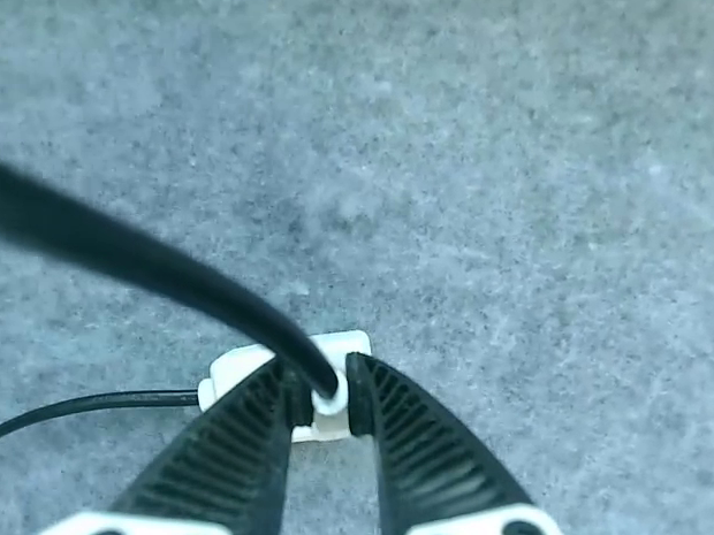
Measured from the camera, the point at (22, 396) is 7 in away.
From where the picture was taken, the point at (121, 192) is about 7 in away.
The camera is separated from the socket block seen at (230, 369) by 6 in.
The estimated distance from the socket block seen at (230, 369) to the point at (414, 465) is 3 in.
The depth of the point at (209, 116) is 7 in.
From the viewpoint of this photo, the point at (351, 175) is 7 in away.
